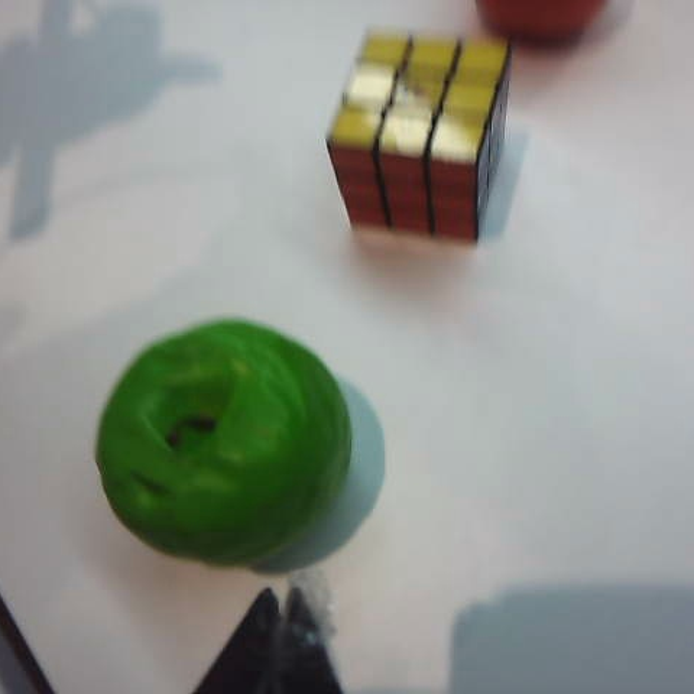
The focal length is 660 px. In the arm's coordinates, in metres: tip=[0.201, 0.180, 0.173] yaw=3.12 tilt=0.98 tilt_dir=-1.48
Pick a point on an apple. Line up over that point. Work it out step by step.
Apple: pixel (223, 443)
Where the gripper would land: (389, 627)
Gap right in the picture ≈ -0.040 m
Gap up in the picture ≈ 0.045 m
Picture right, in the arm's axes = (cos(yaw), sin(yaw)) = (cos(3.12), sin(3.12)) = (-1.000, 0.022)
Picture up, in the arm's axes = (-sin(yaw), cos(yaw)) = (-0.022, -1.000)
Move = gap right × picture right + gap up × picture up = -0.040 × (-1.000, 0.022) + 0.045 × (-0.022, -1.000) = (0.039, -0.046) m
New position = tip + move = (0.201, 0.180) + (0.039, -0.046) = (0.240, 0.134) m
Distance to move = √(0.039² + (-0.046)²) = 0.060 m
Already lined up (within 0.02 m)? 0.060 ≥ 0.02, so no
